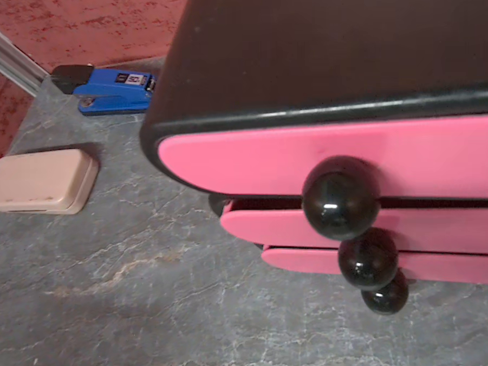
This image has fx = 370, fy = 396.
the black knob at pixel 339,195 span across (centimeters): 3
the black knob at pixel 339,195 z distance from camera (centimeters): 13
